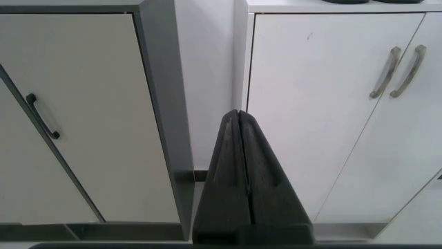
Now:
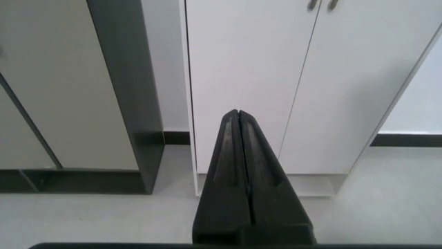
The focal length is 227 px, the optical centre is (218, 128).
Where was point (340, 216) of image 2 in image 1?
out of view
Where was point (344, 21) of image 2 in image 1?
[407, 104]
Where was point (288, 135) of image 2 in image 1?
[332, 194]
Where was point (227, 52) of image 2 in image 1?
[285, 132]
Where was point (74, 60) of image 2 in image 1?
[132, 141]
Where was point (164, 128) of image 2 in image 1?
[194, 167]
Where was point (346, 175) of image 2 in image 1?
[386, 223]
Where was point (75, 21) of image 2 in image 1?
[138, 112]
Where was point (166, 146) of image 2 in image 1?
[196, 183]
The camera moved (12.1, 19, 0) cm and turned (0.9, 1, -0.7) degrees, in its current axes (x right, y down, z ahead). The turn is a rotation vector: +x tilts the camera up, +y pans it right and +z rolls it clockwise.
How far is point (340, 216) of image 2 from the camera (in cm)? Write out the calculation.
Same point in image 1: out of view, so can't triangulate
Depth: about 82.7 cm
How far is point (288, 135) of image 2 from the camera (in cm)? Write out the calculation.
Same point in image 1: (332, 194)
Lens distortion: small
Corrected for the turn = (332, 194) rotated by (-0.9, -1, 0.7) degrees = (327, 199)
Parallax in y = 199 - 135 = 64 px
Pixels from centre = 199 - 128 = 71 px
Depth = (focal length * move down - pixels from centre * move ahead) / parallax = (227 * 19 - 71 * 0) / 64 = (4313 - 0) / 64 = 4313 / 64 = 67.4 cm
